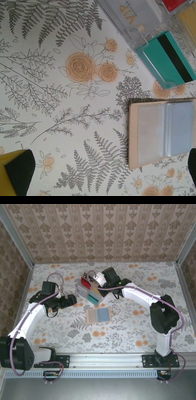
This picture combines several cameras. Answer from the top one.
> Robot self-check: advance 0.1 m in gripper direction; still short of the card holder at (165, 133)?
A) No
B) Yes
B
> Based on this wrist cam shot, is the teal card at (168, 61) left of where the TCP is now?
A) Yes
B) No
B
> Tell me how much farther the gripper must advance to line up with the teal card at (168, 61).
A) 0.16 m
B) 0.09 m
A
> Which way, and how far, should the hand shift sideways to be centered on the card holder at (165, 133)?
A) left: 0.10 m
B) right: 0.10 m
B
